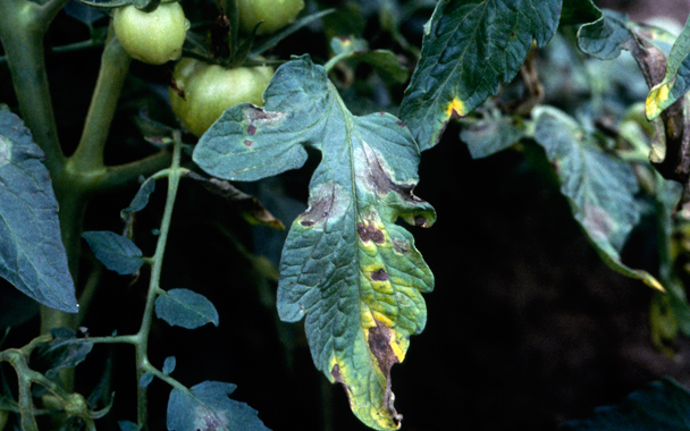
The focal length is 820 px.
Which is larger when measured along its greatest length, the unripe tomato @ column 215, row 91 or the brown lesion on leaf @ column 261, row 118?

The unripe tomato

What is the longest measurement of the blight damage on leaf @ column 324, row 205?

Approx. 1.6 cm

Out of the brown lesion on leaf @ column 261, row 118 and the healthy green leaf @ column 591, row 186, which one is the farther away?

The healthy green leaf

